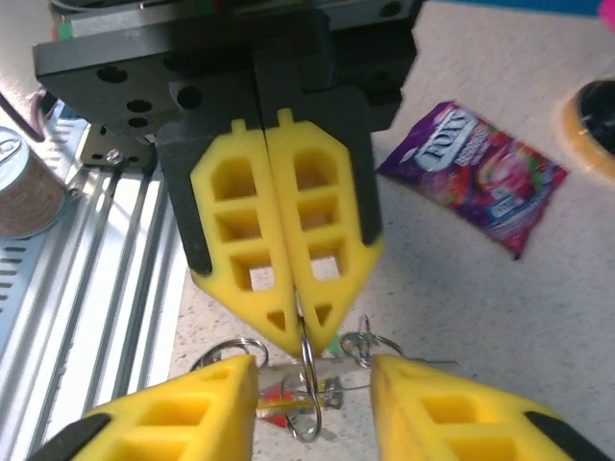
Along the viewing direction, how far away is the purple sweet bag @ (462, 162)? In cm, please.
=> Around 38.0 centimeters
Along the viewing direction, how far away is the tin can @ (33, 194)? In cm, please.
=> Around 30.3 centimeters
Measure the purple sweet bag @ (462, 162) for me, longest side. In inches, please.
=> Around 6.3 inches
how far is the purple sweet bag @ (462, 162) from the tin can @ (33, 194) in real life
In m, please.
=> Around 0.390 meters
